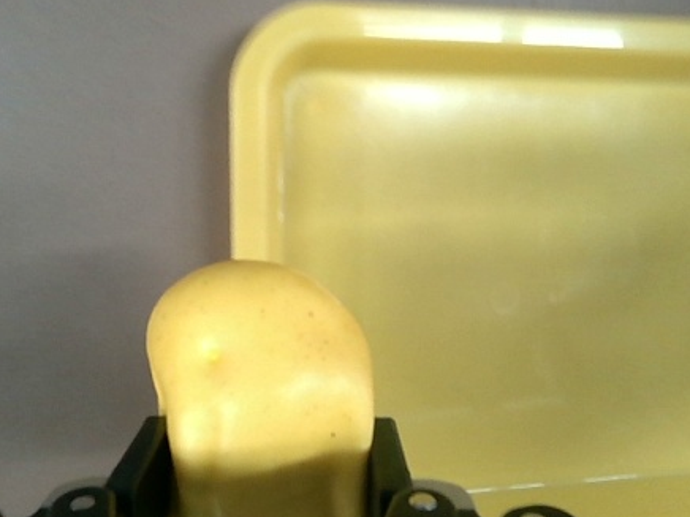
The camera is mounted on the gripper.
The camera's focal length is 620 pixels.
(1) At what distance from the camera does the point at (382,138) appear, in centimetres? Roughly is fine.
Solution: 29 cm.
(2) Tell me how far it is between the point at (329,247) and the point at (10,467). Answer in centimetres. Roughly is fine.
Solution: 19 cm.
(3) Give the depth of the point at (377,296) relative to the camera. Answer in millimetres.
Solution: 306 mm.
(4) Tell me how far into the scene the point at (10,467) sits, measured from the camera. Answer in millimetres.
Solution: 285 mm.
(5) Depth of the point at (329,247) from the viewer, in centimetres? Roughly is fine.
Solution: 30 cm.
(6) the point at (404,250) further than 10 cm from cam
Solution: Yep.
